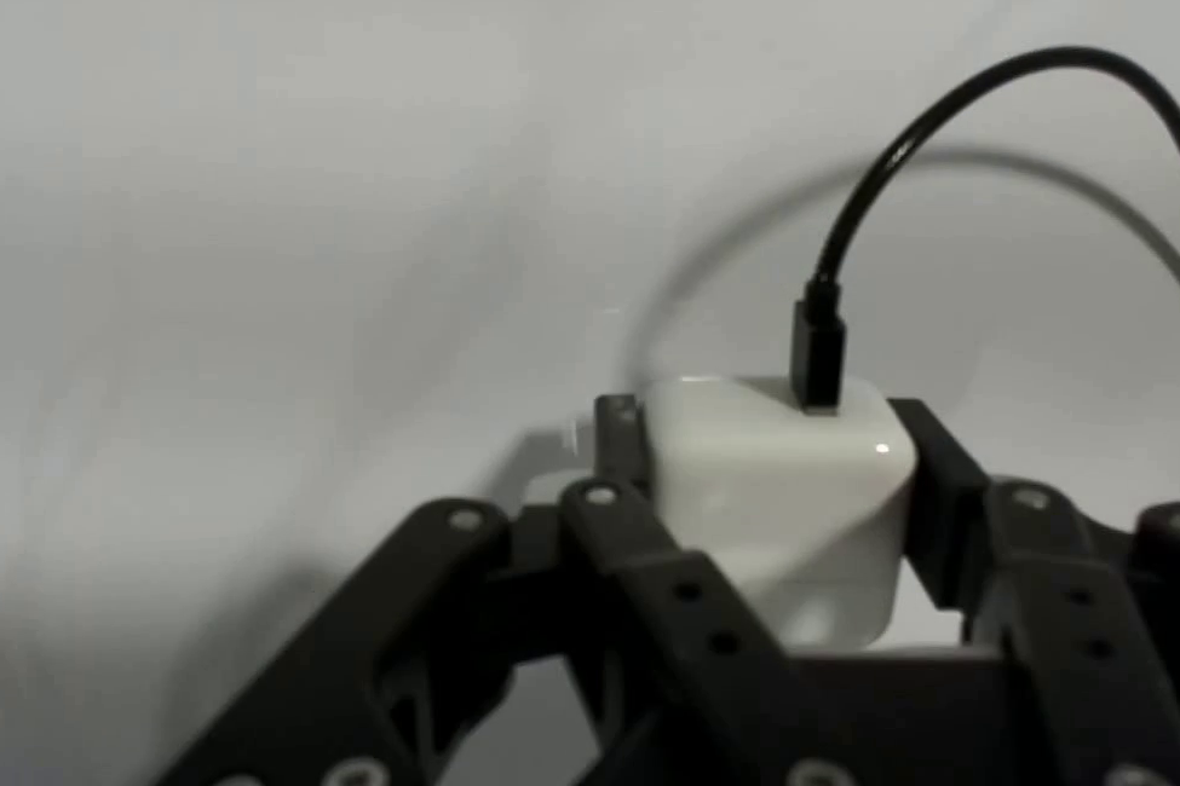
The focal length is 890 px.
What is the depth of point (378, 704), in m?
0.09
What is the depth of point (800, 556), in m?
0.15
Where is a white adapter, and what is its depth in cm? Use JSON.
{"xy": [780, 479], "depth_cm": 14.2}
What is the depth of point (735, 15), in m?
0.18
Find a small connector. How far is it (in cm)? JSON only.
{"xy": [817, 358], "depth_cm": 14.7}
